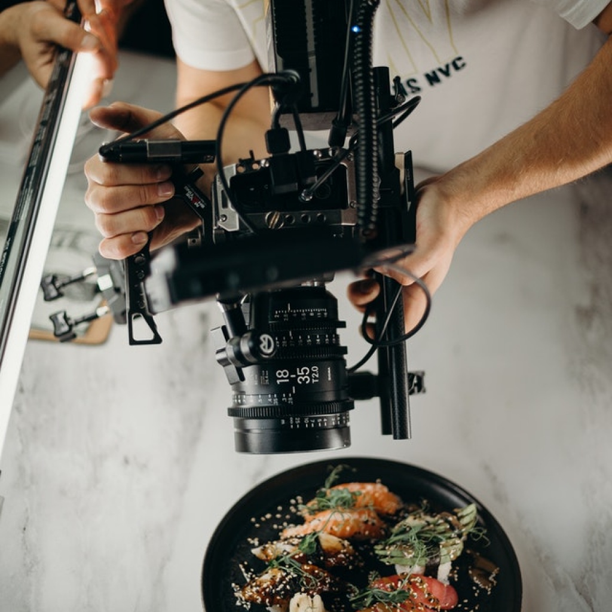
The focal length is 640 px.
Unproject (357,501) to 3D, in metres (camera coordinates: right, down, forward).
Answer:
(0.07, 0.27, 0.89)

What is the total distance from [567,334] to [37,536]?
88 centimetres

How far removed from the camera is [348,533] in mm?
866

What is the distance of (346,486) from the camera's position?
0.91 metres

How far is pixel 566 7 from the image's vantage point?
0.65 metres

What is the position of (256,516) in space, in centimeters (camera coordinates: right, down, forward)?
(-7, 29, 89)

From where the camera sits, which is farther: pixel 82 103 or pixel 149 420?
pixel 149 420

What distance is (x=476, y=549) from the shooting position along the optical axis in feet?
2.77

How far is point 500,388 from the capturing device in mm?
1027

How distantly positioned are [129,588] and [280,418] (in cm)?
51

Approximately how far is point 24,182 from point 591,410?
0.86m

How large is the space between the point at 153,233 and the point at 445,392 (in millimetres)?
565

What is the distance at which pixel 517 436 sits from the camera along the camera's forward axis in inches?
39.1

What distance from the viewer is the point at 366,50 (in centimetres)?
49

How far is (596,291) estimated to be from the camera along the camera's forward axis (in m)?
1.08

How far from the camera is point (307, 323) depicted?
1.91 feet

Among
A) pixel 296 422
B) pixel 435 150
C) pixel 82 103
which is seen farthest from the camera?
pixel 435 150

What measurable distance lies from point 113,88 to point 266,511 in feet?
2.94

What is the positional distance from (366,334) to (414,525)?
336 mm

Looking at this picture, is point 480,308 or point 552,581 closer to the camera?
point 552,581

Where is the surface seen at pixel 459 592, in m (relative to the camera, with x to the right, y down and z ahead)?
(0.20, 0.36, 0.81)

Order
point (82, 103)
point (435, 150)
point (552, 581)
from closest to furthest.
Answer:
point (82, 103) < point (552, 581) < point (435, 150)
